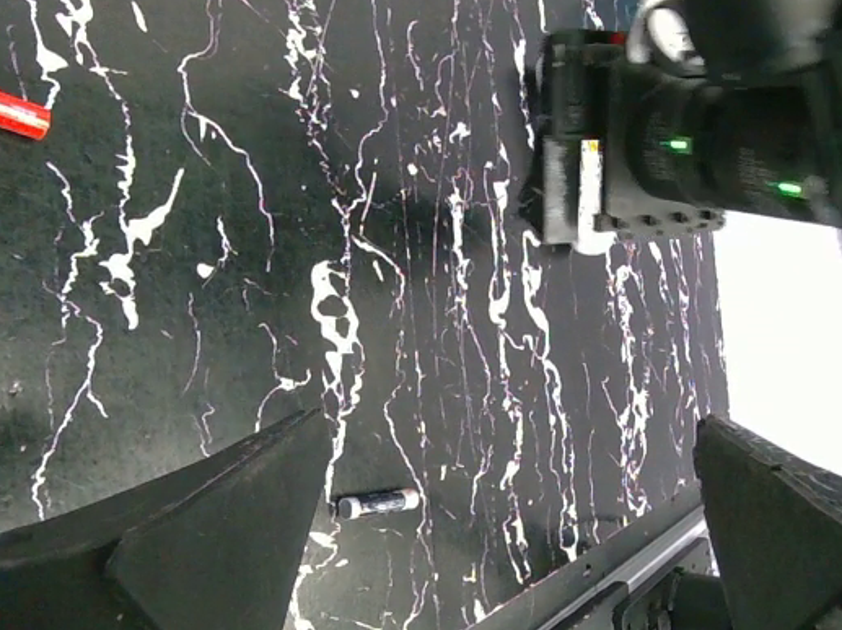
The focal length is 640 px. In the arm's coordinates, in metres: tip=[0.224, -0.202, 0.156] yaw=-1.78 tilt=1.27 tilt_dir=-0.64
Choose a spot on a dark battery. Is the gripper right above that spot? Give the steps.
Dark battery: at (375, 503)
Going straight down, the gripper lands at: (186, 433)
Error right in the image ≈ 0.089 m
Error up in the image ≈ -0.028 m
Image right, in the arm's axes = (cos(yaw), sin(yaw)) = (cos(-1.78), sin(-1.78)) = (-0.208, -0.978)
Image up, in the arm's axes = (-sin(yaw), cos(yaw)) = (0.978, -0.208)
Move = error right × image right + error up × image up = 0.089 × (-0.208, -0.978) + (-0.028) × (0.978, -0.208) = (-0.046, -0.081) m
Goal = tip + move = (0.224, -0.202) + (-0.046, -0.081) = (0.178, -0.283) m
Length of the move = √((-0.046)² + (-0.081)²) = 0.093 m
Lined up (within 0.02 m)? 0.093 ≥ 0.02, so no
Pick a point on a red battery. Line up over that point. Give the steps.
Red battery: at (17, 113)
Going straight down, the gripper lands at: (186, 433)
Error right in the image ≈ -0.069 m
Error up in the image ≈ 0.094 m
Image right, in the arm's axes = (cos(yaw), sin(yaw)) = (cos(-1.78), sin(-1.78)) = (-0.208, -0.978)
Image up, in the arm's axes = (-sin(yaw), cos(yaw)) = (0.978, -0.208)
Move = error right × image right + error up × image up = -0.069 × (-0.208, -0.978) + 0.094 × (0.978, -0.208) = (0.106, 0.048) m
Goal = tip + move = (0.224, -0.202) + (0.106, 0.048) = (0.330, -0.154) m
Length of the move = √(0.106² + 0.048²) = 0.116 m
Lined up before the move (within 0.02 m)? 0.116 ≥ 0.02, so no
